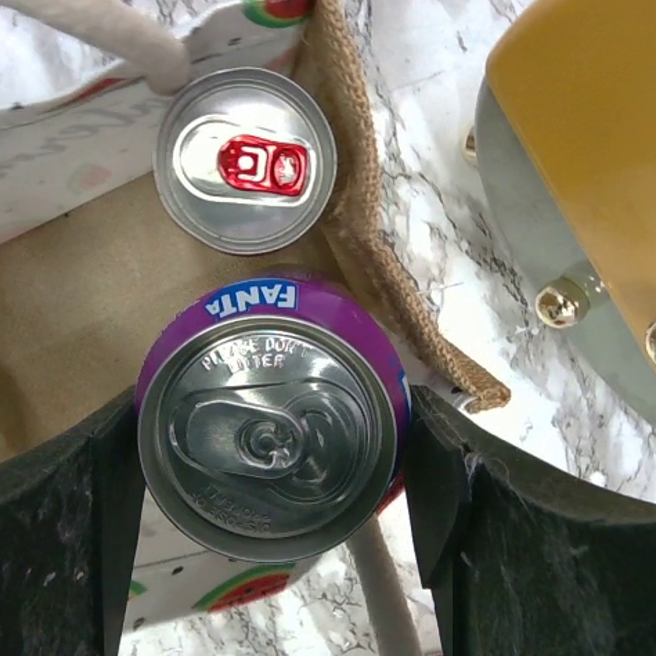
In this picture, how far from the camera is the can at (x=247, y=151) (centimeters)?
About 15 centimeters from the camera.
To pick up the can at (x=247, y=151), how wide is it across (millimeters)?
Just about 50 millimeters.
